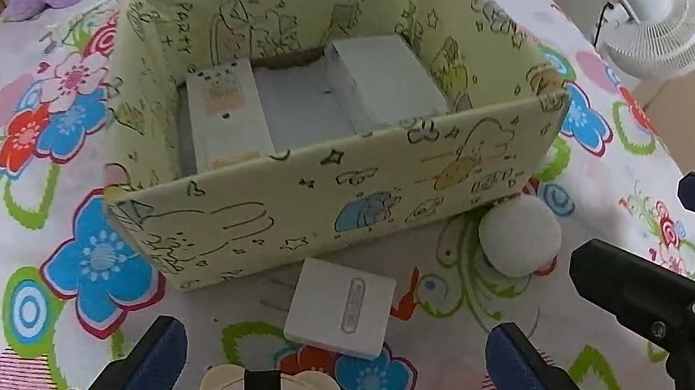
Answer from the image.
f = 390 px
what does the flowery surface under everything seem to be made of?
it looks like printed fabric.
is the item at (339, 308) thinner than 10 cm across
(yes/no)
Yes.
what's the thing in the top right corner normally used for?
blowing air to cool people
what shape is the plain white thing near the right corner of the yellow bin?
round
